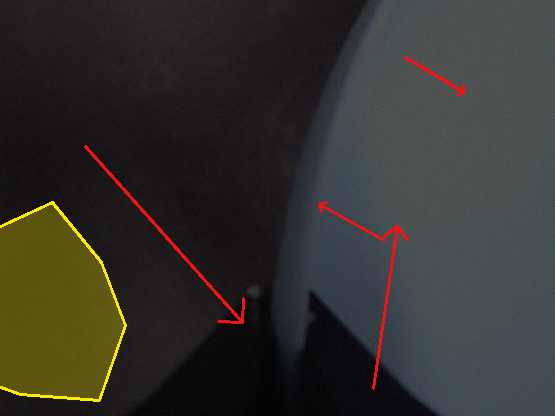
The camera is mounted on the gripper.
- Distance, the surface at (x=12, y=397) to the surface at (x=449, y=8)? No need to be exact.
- About 22 cm, straight-line.
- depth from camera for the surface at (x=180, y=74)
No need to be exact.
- It's about 36 cm away.
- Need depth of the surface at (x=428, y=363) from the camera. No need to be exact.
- About 17 cm from the camera.
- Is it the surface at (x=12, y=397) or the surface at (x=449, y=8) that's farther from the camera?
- The surface at (x=12, y=397) is more distant.
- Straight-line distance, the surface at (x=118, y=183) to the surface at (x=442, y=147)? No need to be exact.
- Roughly 19 cm.
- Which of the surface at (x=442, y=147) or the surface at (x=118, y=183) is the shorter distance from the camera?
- The surface at (x=442, y=147) is the nearer one.
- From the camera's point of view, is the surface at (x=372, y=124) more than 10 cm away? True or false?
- true
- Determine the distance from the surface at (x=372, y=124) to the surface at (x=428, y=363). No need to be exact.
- They're about 5 cm apart.
